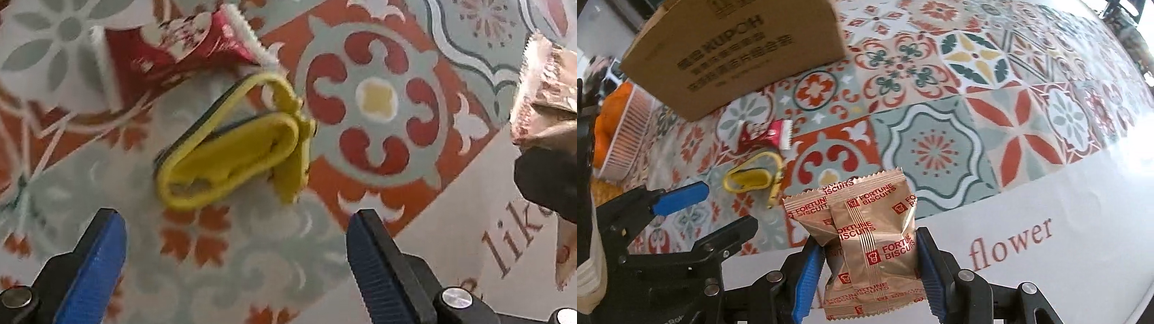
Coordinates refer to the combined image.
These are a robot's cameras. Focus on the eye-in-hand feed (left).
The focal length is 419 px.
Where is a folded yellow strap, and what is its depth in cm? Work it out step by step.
Location: (235, 151)
Edge pixels: (192, 211), (302, 104)
Size in the image = √((302 - 192)² + (211 - 104)²) = 153 px
True size ≈ 5.5 cm
Distance = focal length × true size / size in the image = 419 × 5.5 / 153 = 15.1 cm
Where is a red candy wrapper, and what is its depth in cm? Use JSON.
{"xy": [173, 57], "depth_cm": 15.2}
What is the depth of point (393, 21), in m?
0.186
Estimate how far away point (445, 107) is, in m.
0.177
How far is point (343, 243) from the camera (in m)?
0.155
